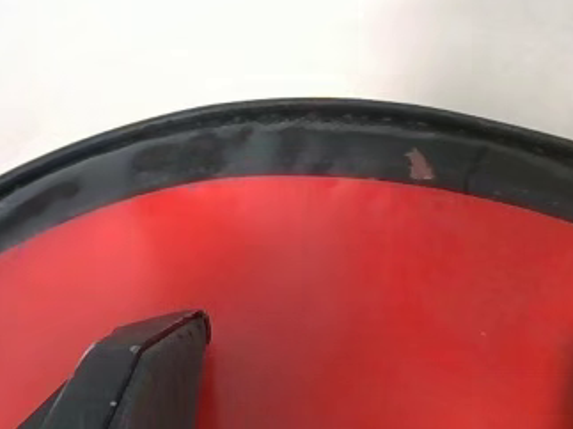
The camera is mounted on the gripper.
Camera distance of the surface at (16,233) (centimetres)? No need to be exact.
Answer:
13 cm
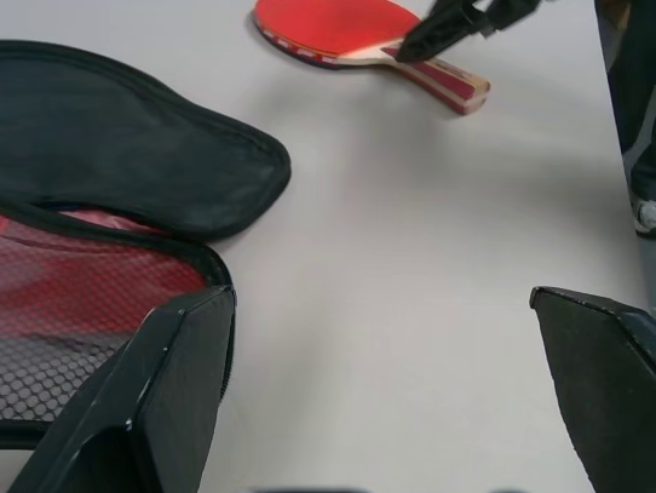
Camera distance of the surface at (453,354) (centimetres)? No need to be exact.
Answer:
22 cm
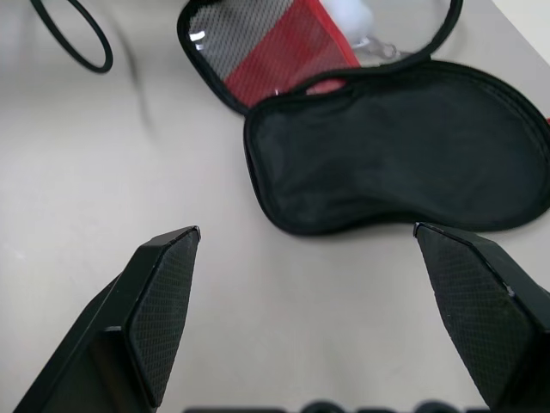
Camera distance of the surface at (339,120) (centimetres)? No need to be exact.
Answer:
27 cm
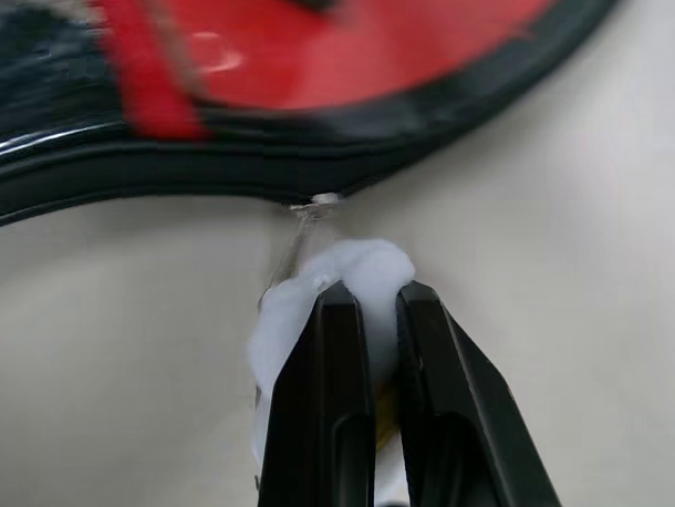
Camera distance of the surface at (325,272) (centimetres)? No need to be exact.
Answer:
9 cm
